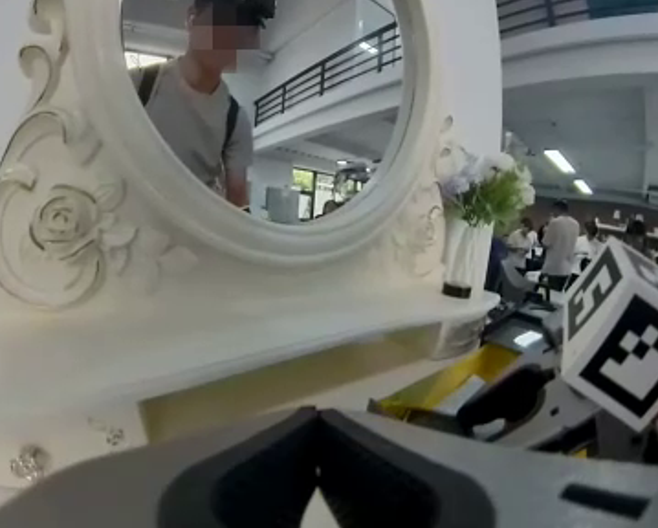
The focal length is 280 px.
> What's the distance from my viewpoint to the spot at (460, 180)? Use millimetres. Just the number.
494
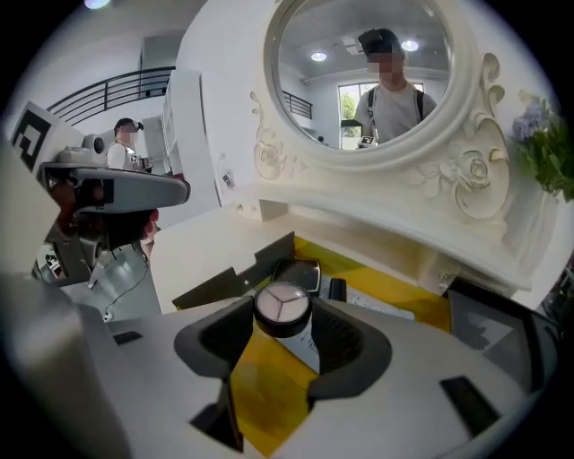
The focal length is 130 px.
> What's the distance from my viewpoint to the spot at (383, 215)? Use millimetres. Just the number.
174
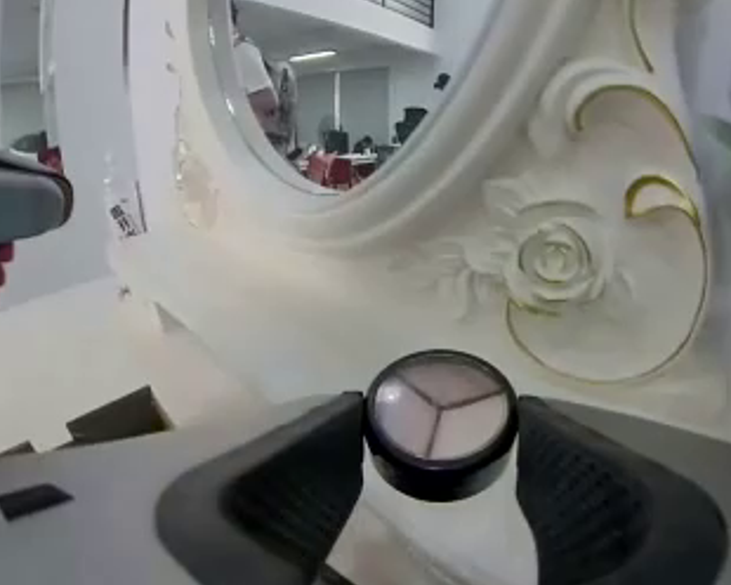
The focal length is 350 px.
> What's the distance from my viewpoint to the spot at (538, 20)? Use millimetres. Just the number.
129
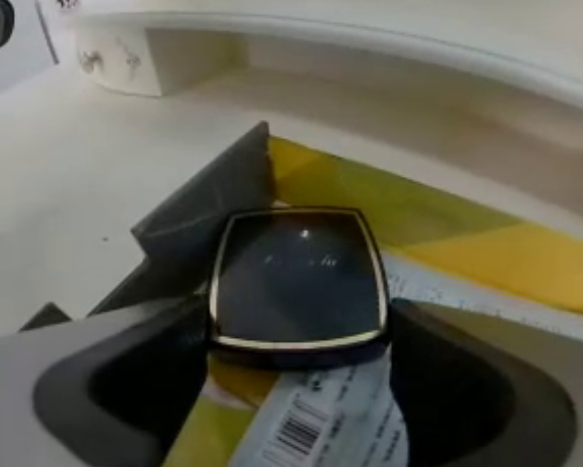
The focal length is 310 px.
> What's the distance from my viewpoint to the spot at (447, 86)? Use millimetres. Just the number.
221
